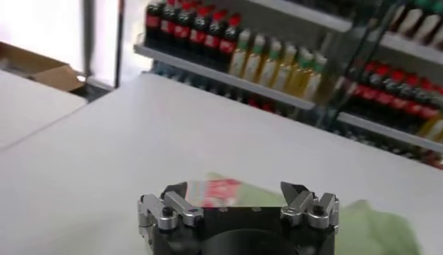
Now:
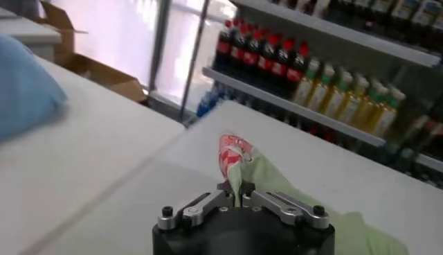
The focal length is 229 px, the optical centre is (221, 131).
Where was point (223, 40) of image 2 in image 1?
[152, 13]
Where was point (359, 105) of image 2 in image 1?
[289, 72]
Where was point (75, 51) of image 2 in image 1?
out of view
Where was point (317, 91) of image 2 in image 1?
[250, 61]
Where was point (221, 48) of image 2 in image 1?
[150, 23]
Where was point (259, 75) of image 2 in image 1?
[192, 49]
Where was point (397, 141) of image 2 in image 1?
[324, 102]
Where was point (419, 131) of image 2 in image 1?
[338, 91]
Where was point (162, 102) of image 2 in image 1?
[102, 88]
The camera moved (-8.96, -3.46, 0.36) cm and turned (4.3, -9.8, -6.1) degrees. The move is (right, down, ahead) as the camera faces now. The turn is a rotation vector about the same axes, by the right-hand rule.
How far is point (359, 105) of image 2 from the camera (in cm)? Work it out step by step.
Same point in image 1: (289, 72)
Lens distortion: small
Without the rotation = (289, 72) rotated by (-4.3, 9.8, 6.1) degrees = (338, 97)
Parallax in x = 338 - 359 = -21 px
Pixels from centre = 338 - 221 = 117 px
Depth = (focal length * move right - pixels from centre * move ahead) / parallax = (229 * (-8.96) - 117 * 0.36) / (-21) = (-2051.84 - 42.12) / (-21) = -2093.96 / (-21) = 99.7 cm
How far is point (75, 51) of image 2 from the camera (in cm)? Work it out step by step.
Same point in image 1: out of view, so can't triangulate
Depth by eye ~ 224.6 cm
